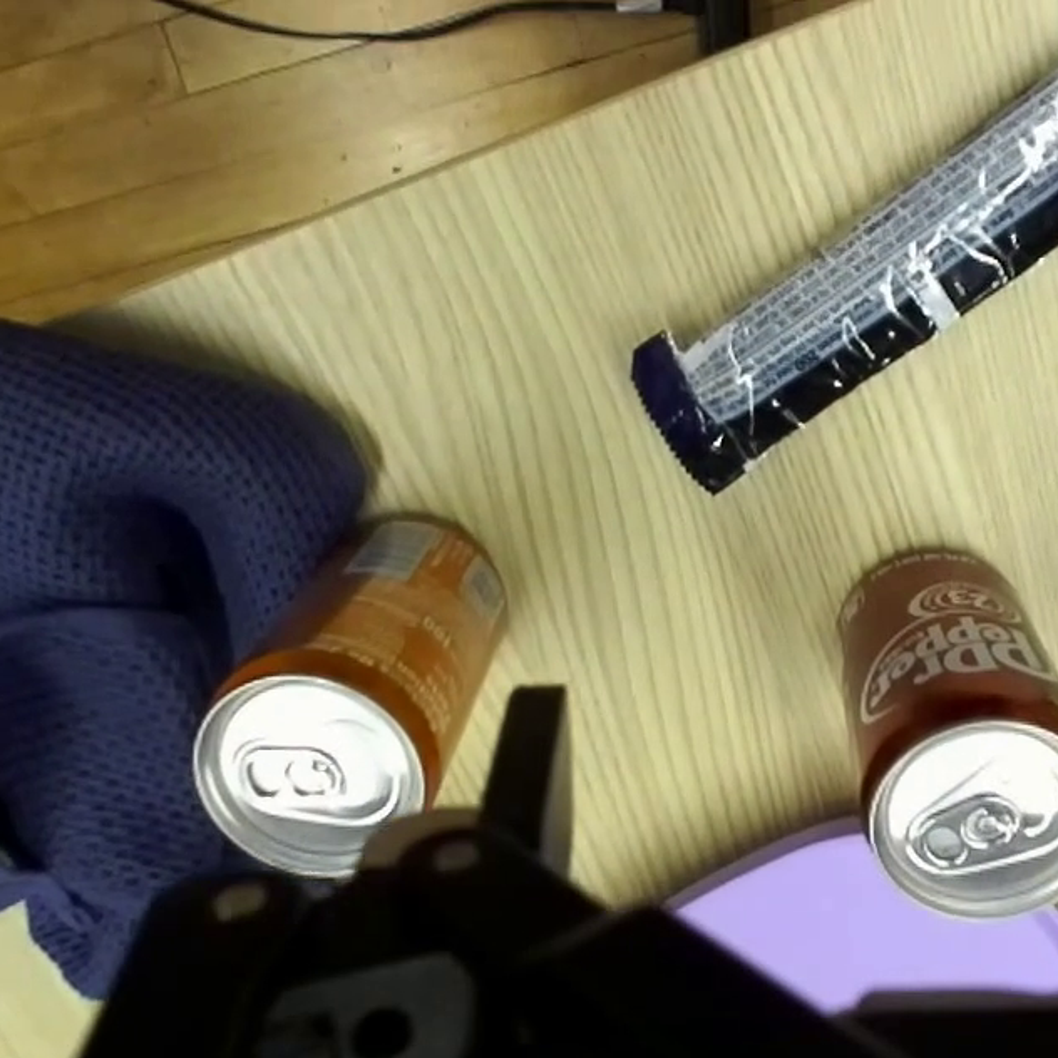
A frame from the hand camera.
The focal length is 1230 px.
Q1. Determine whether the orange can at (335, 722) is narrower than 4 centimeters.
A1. No.

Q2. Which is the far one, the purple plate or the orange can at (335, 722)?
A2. It would be the purple plate.

